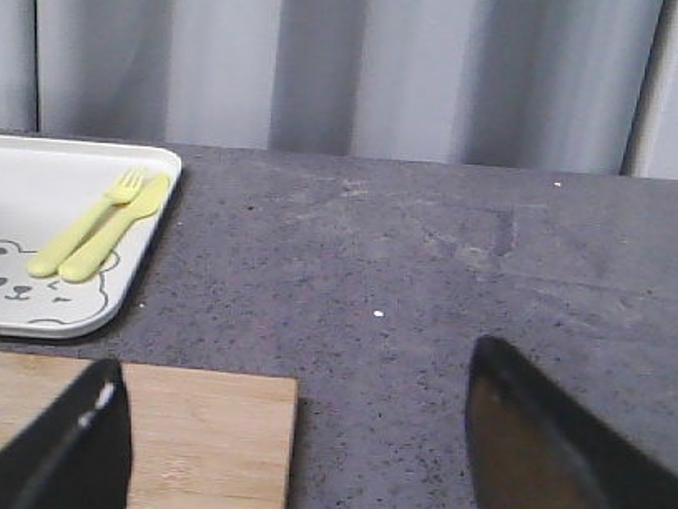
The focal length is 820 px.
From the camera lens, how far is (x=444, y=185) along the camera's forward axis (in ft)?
2.343

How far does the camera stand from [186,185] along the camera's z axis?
67.7 cm

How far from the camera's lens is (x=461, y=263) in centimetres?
60.1

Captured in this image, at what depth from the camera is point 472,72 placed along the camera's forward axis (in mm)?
726

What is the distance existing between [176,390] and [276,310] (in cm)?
11.4

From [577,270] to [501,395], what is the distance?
0.530 meters

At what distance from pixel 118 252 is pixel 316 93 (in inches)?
10.52

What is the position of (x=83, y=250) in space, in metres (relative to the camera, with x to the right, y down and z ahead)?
(-0.176, -0.003, 0.558)

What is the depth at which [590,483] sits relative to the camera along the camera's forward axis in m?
0.080

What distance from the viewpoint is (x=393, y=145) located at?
770 millimetres

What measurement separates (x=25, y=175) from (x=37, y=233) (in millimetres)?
100

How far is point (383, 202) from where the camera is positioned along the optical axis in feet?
2.225

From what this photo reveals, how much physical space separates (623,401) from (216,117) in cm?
45.1

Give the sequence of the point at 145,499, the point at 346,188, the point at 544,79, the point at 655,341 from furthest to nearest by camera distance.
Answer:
the point at 544,79 > the point at 346,188 > the point at 655,341 > the point at 145,499

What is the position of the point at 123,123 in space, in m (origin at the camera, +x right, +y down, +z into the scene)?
(-0.211, -0.127, 0.783)

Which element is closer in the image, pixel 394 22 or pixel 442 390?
pixel 442 390

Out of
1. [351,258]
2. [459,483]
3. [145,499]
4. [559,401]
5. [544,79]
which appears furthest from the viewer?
[544,79]

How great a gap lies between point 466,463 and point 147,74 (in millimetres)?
497

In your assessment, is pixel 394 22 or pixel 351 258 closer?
pixel 351 258

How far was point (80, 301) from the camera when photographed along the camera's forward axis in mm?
516

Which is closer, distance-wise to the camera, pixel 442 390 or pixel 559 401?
pixel 559 401

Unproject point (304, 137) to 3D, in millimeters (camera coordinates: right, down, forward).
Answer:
(-32, -111, 768)

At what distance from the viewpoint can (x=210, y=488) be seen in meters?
0.382
